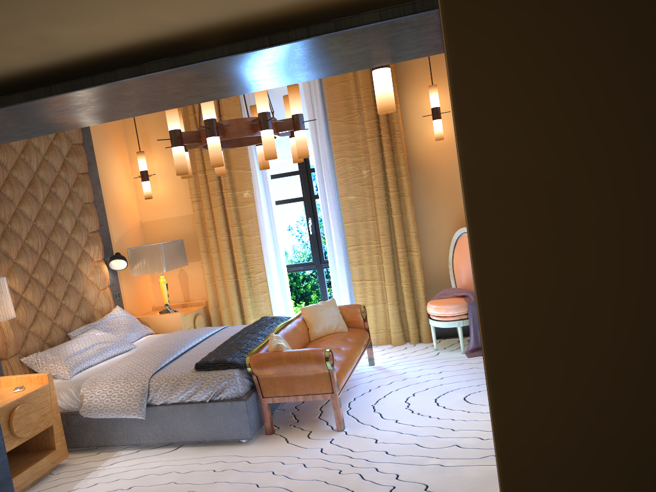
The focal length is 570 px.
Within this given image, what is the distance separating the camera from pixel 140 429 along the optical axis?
163 inches

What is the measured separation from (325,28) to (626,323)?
1180 millimetres

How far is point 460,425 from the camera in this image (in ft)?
12.4

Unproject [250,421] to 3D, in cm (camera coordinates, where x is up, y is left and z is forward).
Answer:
(-114, 54, 396)

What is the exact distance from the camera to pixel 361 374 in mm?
5172

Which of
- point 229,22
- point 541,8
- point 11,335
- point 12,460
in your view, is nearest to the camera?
point 541,8

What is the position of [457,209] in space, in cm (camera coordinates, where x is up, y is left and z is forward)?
(50, -133, 584)

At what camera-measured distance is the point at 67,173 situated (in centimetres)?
540

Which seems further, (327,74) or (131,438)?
(131,438)

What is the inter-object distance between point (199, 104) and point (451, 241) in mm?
2865

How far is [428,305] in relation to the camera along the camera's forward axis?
5.50 meters

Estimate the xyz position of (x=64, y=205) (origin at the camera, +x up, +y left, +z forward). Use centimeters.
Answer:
(50, 248, 535)

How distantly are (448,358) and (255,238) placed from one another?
243cm

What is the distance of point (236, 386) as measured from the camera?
398 centimetres

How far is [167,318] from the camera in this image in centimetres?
598

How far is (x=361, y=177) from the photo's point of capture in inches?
232

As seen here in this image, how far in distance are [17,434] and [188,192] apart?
342 centimetres

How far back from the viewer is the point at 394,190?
226 inches

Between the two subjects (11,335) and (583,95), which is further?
(11,335)

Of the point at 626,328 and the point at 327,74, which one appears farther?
the point at 327,74

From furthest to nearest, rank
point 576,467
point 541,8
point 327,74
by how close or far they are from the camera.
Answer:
point 327,74 > point 576,467 > point 541,8

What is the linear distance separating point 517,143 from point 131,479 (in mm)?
3509

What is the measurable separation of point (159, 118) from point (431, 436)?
468 centimetres
